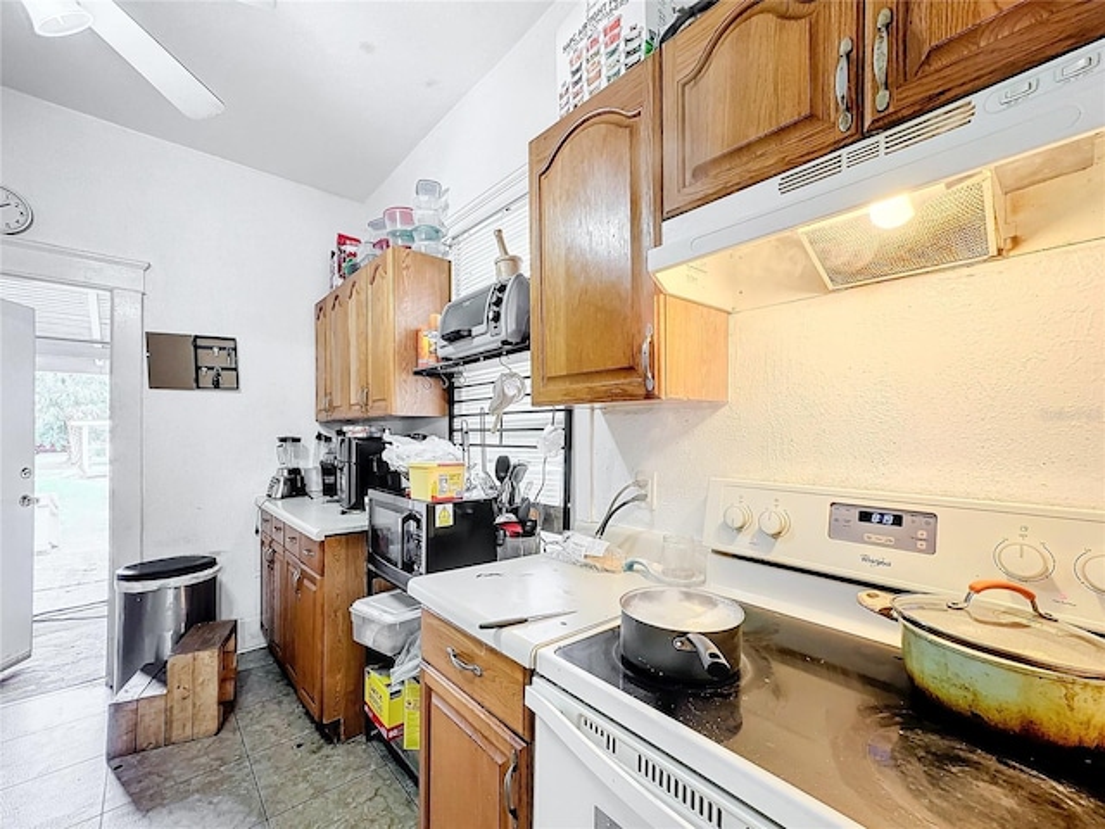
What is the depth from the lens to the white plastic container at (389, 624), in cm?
179.3
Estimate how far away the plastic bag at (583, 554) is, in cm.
141.1
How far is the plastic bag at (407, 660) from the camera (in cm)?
180.6
